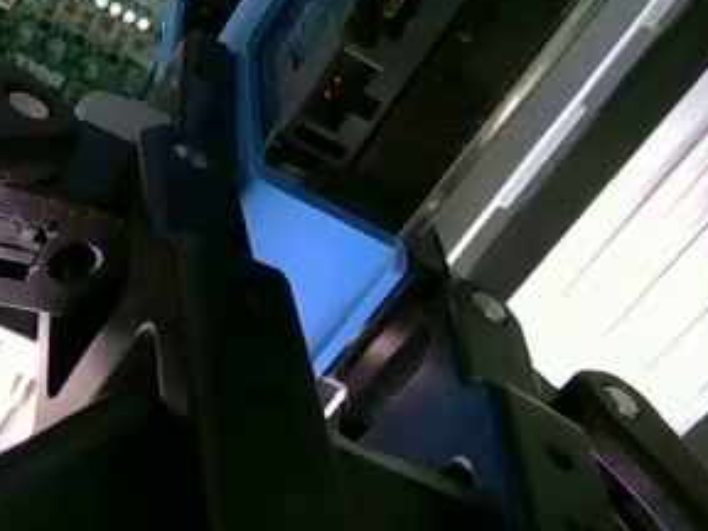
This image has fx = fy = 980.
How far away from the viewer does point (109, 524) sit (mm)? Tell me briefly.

Point (109, 524) sits about 73 mm away.

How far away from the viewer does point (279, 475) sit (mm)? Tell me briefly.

Point (279, 475) sits about 77 mm away.

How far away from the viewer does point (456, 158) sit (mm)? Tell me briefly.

Point (456, 158) sits about 142 mm away.

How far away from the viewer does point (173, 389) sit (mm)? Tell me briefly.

Point (173, 389) sits about 84 mm away.

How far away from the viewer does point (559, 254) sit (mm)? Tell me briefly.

Point (559, 254) sits about 568 mm away.

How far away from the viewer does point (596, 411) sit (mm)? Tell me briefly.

Point (596, 411) sits about 125 mm away.

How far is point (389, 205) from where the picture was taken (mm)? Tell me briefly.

I'd estimate 144 mm.

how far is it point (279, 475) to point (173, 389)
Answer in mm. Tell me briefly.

Straight line: 13 mm.

